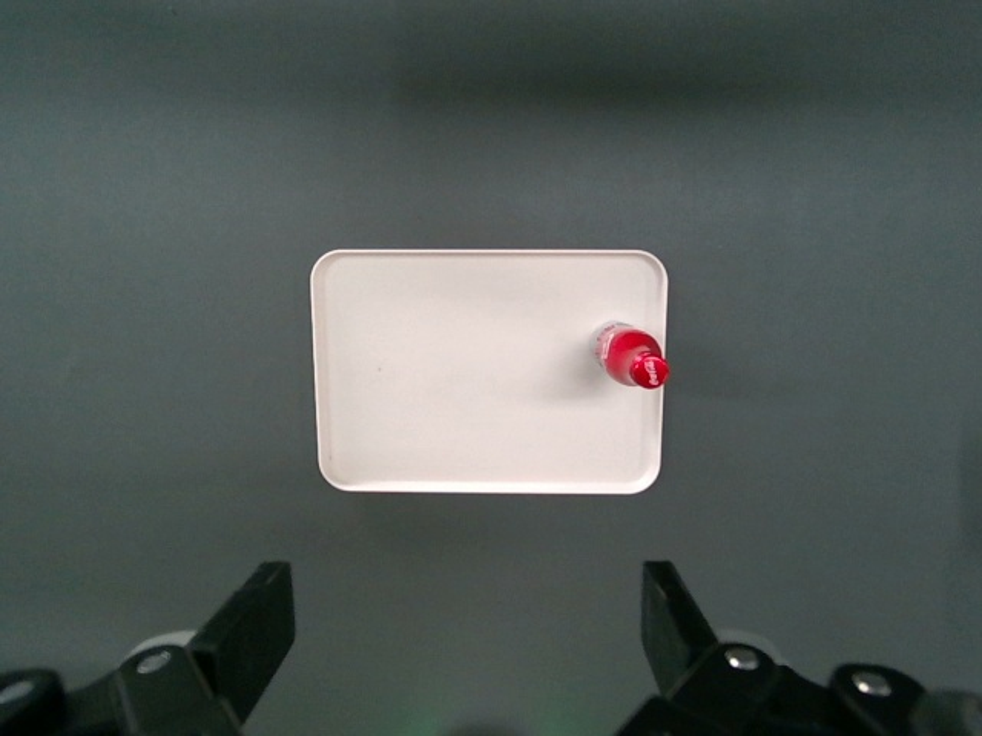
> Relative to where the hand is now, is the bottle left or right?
Right
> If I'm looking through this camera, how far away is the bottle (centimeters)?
49.6 centimeters
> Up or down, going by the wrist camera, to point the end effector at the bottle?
Up
